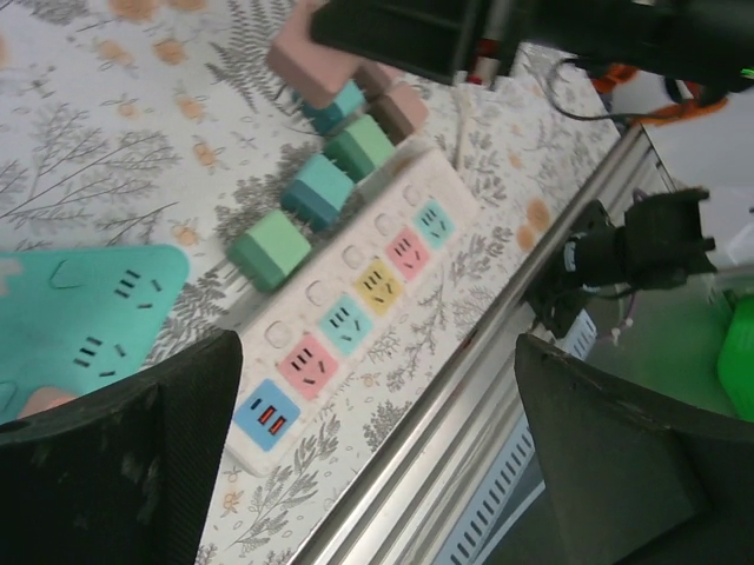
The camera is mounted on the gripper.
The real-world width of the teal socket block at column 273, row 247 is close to 2.0 inches.
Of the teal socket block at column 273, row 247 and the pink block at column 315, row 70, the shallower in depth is the pink block.
